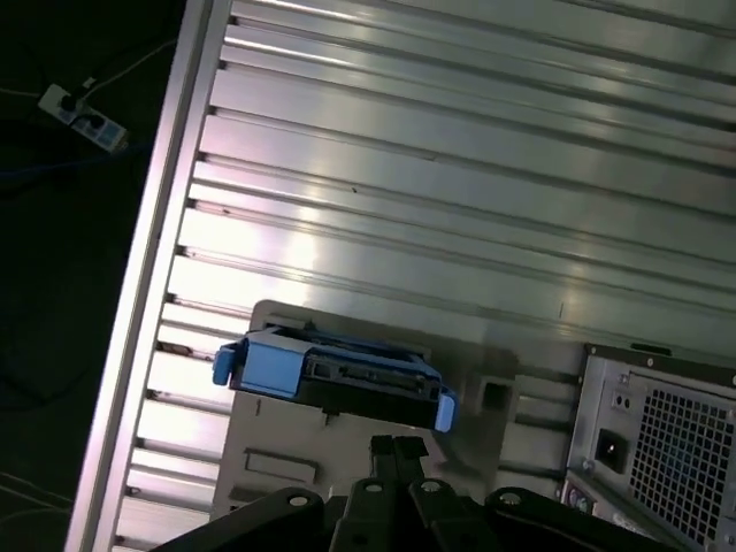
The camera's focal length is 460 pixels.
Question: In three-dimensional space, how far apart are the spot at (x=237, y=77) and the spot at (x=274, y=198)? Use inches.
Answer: 4

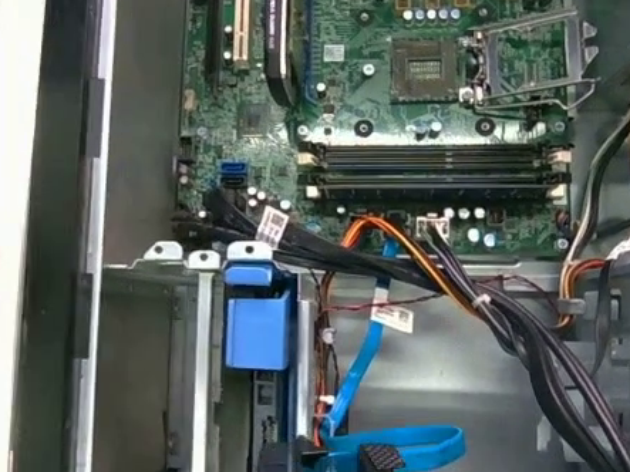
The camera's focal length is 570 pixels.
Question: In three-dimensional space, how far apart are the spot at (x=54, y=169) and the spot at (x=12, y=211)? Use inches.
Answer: 9

